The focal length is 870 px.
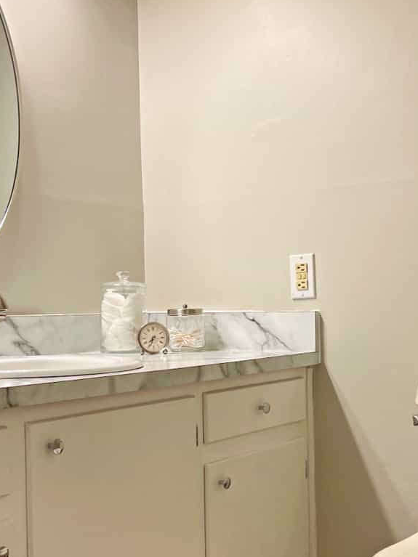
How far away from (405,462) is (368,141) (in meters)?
0.84

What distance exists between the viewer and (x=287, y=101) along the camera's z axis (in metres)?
2.42

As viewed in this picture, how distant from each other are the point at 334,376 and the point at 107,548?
907 millimetres

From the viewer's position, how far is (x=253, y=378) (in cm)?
212

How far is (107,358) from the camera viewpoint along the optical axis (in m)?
2.09

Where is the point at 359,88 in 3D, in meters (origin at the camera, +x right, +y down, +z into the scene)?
(0.39, -0.49, 2.30)

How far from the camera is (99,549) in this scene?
1628 millimetres

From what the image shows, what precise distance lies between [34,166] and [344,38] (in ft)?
2.92

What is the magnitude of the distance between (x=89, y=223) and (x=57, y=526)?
1.17m

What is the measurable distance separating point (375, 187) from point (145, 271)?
807 millimetres

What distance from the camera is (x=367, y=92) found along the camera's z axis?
7.49 feet

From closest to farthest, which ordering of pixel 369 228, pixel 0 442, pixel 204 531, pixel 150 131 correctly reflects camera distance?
pixel 0 442
pixel 204 531
pixel 369 228
pixel 150 131

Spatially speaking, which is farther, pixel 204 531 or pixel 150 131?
pixel 150 131

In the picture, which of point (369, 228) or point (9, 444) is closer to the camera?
point (9, 444)

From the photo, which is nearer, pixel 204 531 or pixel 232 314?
pixel 204 531

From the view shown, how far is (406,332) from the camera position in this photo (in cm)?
220

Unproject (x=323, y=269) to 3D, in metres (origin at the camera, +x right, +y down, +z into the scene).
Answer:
(0.31, -0.02, 2.35)

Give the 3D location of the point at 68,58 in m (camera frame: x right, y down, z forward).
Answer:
(-0.39, -0.61, 2.51)

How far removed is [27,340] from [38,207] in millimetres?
366

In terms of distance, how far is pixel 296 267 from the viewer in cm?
239

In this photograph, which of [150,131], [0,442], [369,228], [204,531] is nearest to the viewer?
[0,442]

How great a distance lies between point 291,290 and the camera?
239cm

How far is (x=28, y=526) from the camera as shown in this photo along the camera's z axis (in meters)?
1.48
